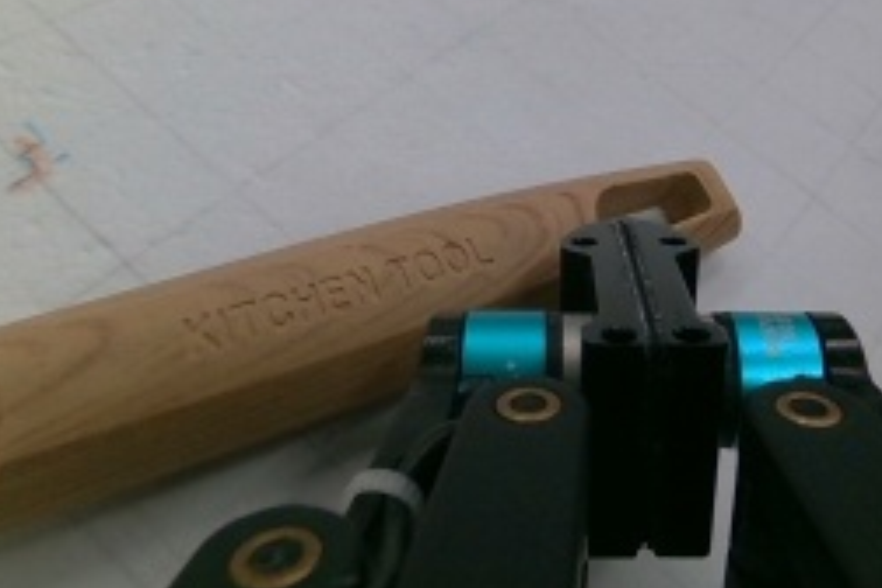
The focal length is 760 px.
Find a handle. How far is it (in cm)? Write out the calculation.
Pixel: (260, 348)
Edges: (238, 260), (287, 431)
Span in pixels = √((287 - 238)² + (431 - 260)²) = 178 px
Actual span ≈ 2.3 cm
Distance from the camera = focal length × actual span / span in pixels = 760 × 2.3 / 178 = 9.8 cm
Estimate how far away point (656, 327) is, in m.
0.078
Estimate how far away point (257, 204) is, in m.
0.122
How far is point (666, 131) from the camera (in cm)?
15.4
